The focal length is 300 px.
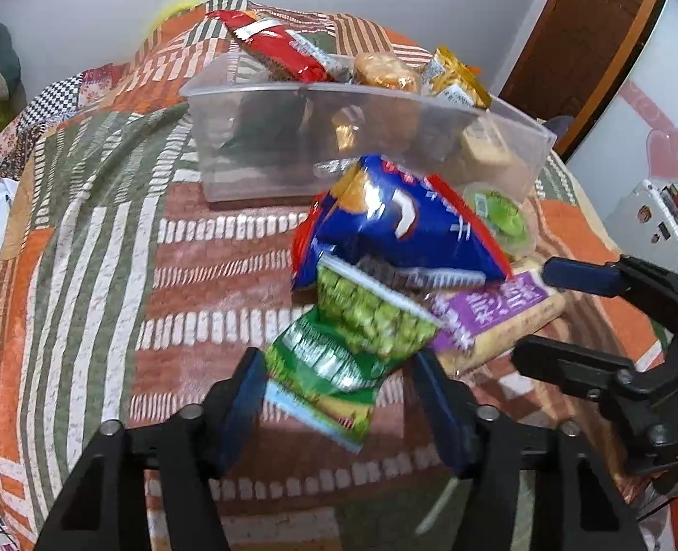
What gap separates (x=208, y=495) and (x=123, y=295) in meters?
0.136

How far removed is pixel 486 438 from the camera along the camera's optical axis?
0.064m

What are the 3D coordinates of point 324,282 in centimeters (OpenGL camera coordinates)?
(-0.6, -0.3, -12.1)

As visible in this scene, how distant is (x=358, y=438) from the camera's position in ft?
0.355

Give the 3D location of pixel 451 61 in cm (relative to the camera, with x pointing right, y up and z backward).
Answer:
(7.9, 15.2, -16.1)

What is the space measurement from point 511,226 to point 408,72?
0.118m

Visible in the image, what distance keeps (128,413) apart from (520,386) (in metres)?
0.192

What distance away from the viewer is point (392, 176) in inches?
4.95

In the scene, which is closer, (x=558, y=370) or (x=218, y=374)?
(x=558, y=370)

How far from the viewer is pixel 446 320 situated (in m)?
0.127

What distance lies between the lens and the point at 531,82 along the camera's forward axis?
4.696ft

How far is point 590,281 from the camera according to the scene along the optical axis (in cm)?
13.2

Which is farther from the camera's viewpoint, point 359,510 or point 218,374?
point 218,374

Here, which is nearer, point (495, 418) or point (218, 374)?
point (495, 418)

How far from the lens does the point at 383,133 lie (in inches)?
6.16

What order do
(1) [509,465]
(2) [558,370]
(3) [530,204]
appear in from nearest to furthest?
(1) [509,465] → (2) [558,370] → (3) [530,204]

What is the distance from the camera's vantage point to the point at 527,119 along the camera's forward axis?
0.616 ft

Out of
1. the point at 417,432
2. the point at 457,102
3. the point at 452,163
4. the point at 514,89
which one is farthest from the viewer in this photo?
the point at 514,89

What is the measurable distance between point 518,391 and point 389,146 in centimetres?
15.5

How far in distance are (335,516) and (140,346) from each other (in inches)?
4.63

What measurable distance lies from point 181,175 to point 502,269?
0.210 m

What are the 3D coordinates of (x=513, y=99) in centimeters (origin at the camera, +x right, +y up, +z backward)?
(128.4, 130.4, -163.9)

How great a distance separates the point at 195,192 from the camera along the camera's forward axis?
17.8 cm
